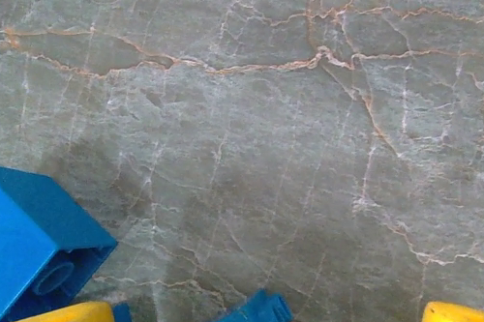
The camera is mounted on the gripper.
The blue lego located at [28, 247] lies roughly 68 mm from the fingertips.
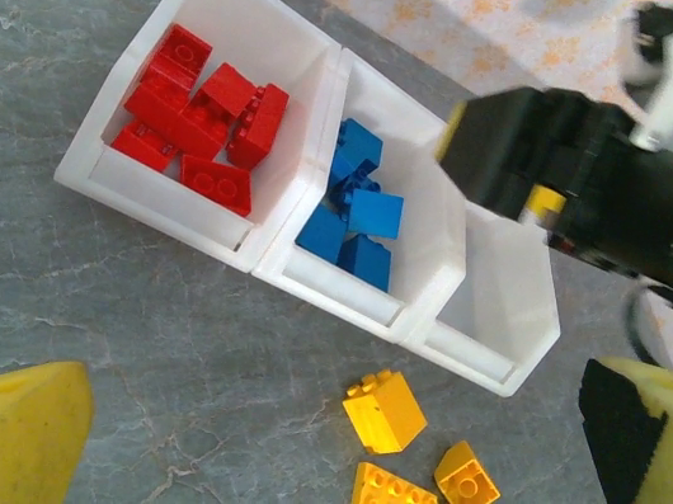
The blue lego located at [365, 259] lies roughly 263 mm from the fingertips.
